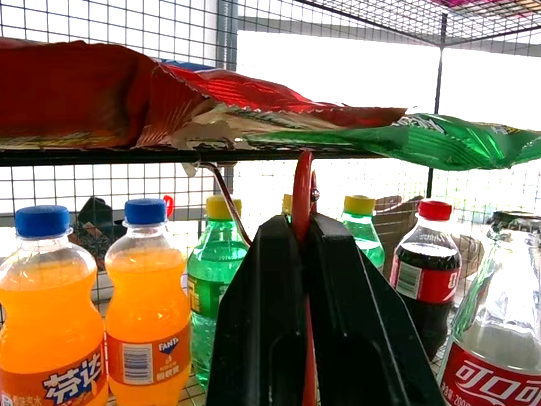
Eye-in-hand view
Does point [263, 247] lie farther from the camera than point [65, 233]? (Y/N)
N

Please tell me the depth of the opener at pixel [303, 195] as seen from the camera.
It's 9 centimeters away.

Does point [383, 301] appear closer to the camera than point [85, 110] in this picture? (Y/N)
Y

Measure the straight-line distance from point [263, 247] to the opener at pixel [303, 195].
About 2 centimeters.

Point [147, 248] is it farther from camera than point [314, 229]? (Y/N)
Y

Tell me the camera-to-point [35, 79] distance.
Maybe 8 centimeters.

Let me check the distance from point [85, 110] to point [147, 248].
Straight line: 17 centimeters.

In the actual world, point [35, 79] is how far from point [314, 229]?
My estimate is 7 centimeters.

